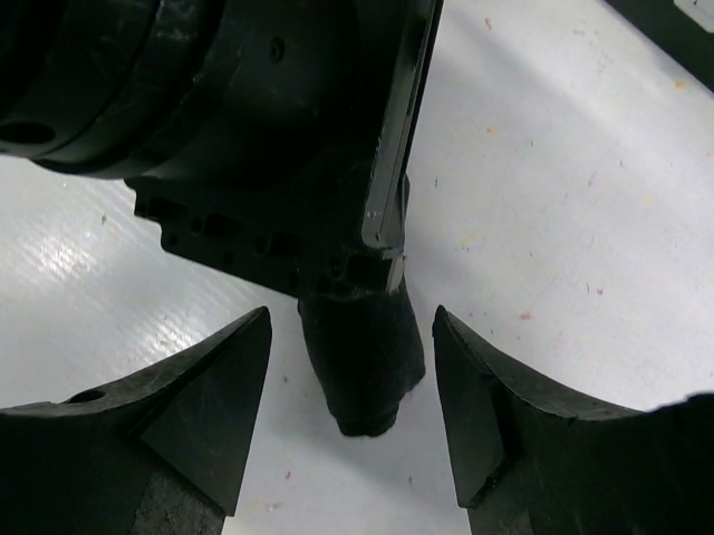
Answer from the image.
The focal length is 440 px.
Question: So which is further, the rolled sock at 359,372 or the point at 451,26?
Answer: The point at 451,26.

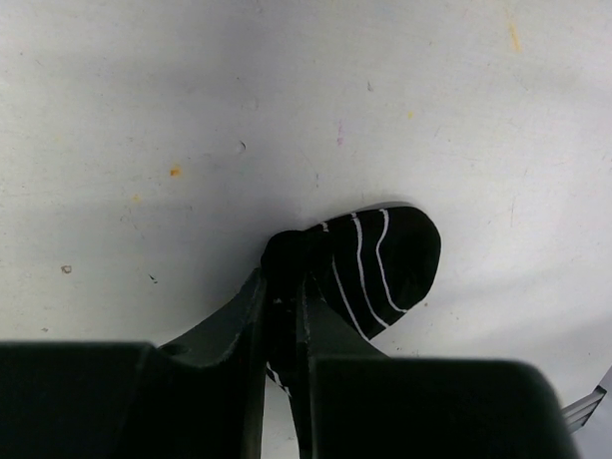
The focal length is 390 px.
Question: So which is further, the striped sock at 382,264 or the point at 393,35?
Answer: The striped sock at 382,264.

